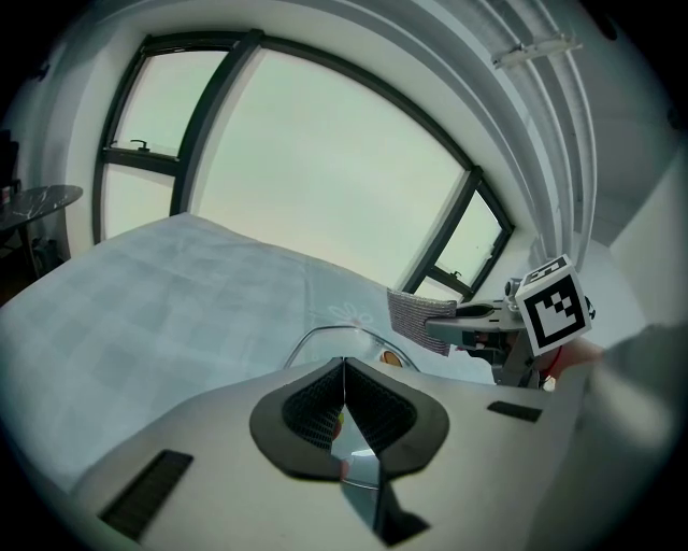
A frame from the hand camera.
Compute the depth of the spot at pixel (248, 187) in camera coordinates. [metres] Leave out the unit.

0.764

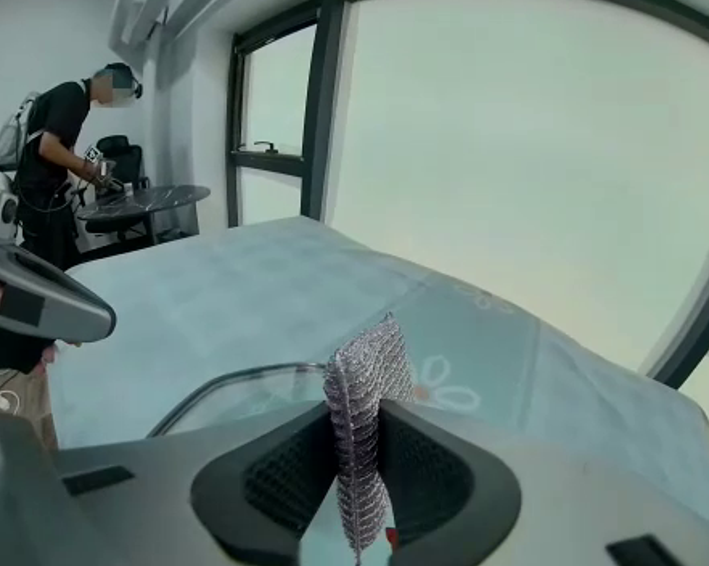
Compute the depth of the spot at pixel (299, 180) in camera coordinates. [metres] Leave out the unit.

1.259

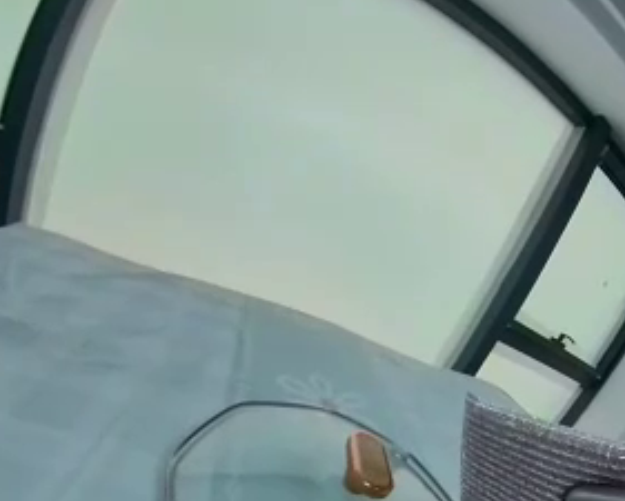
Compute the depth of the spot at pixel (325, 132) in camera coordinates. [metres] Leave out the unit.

1.051

